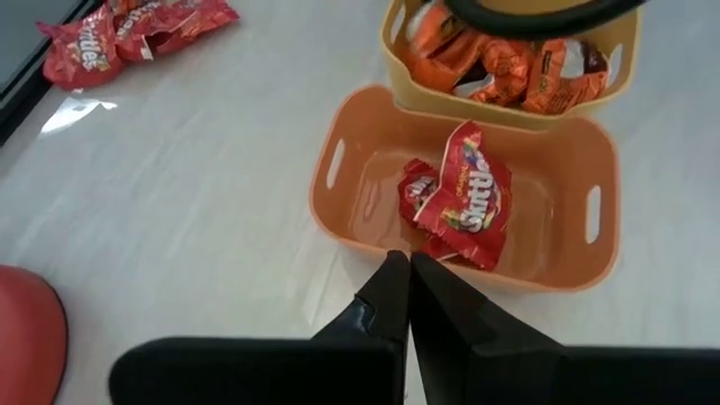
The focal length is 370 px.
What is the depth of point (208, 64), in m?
0.323
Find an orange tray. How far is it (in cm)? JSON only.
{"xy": [560, 161], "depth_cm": 22.5}
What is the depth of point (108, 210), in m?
0.272
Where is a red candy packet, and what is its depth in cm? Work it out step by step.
Pixel: (464, 213)
Edges: (440, 179), (509, 210)
Apparent size = √((509 − 440)² + (210 − 179)²) = 76 px
Real size ≈ 4.5 cm
Depth = focal length × real size / apparent size = 370 × 4.5 / 76 = 21.9 cm
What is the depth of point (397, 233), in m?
0.241
